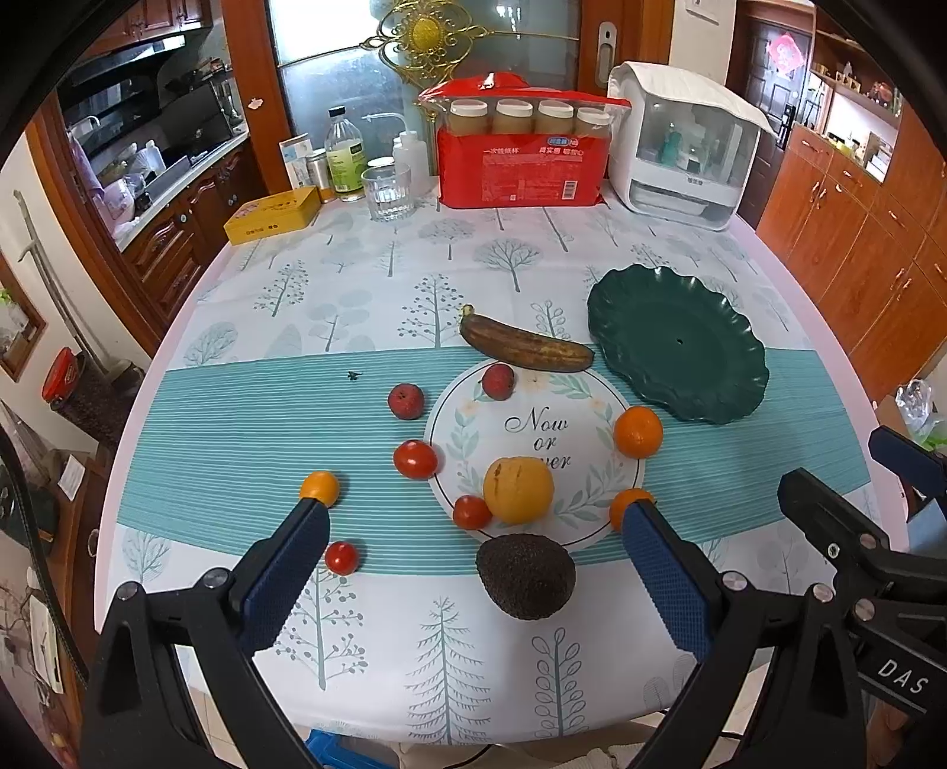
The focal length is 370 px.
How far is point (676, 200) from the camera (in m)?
0.522
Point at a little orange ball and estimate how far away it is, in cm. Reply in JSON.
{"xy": [319, 487], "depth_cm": 27.4}
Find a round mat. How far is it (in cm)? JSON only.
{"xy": [535, 414], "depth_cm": 33.7}
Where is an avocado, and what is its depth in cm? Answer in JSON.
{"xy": [526, 577], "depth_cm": 20.7}
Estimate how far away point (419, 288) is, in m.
0.441
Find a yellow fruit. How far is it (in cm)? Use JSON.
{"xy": [519, 491], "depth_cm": 24.7}
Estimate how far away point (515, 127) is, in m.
0.429
